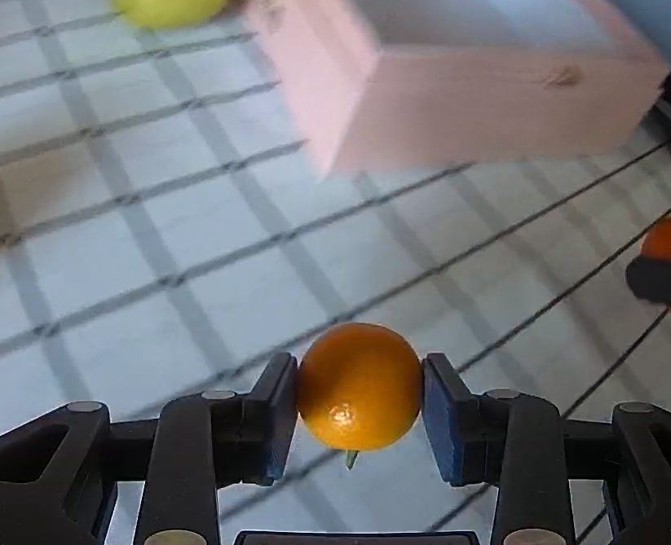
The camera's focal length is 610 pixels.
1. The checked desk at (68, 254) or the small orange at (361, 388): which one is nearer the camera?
small orange
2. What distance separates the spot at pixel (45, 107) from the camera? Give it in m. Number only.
0.232
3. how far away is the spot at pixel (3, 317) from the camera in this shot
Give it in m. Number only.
0.179
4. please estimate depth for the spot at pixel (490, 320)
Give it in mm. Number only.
238
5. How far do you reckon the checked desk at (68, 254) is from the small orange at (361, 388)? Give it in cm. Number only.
12.4
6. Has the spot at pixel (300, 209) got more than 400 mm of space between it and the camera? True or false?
false
